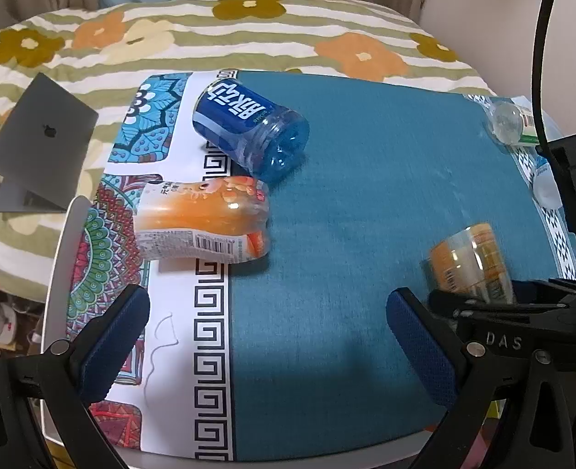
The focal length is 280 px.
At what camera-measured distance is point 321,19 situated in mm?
731

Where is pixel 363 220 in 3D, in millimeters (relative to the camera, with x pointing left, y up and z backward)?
(-63, 11, -232)

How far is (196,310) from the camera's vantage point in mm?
187

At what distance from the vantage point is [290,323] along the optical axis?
191 millimetres

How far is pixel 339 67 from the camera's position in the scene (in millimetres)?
631

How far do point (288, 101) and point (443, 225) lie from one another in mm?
208

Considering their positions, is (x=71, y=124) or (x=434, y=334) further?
(x=71, y=124)

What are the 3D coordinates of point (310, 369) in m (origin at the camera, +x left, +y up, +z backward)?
(-0.016, -0.093, -0.178)

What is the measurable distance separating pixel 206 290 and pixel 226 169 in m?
0.108

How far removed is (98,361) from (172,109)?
0.276 meters

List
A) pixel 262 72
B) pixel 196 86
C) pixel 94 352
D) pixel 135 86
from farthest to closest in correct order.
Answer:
1. pixel 135 86
2. pixel 262 72
3. pixel 196 86
4. pixel 94 352

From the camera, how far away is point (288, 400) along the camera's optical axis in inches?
6.56

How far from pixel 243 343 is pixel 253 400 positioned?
4.1 centimetres

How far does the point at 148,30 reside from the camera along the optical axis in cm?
63.2

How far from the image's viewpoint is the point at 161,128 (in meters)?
0.255

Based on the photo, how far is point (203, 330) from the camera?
18.2 centimetres

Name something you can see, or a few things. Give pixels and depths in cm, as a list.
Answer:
- teal cloth [341, 211]: 23.3 cm

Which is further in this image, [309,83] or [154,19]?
[154,19]
